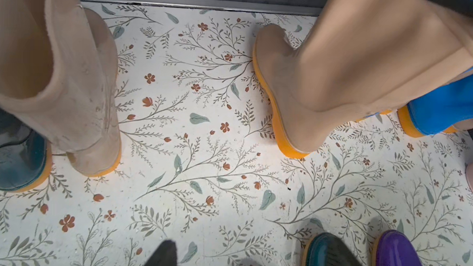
Sideways bump of the beige boot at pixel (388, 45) with the gripper: leading edge is right or left, camera view? right
If the beige boot switched sides relative to the gripper, would it end up on the camera's right? no
